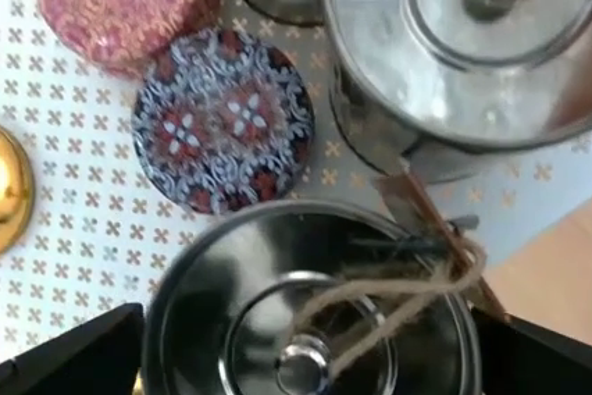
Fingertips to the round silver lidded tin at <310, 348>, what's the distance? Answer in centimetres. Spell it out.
two centimetres
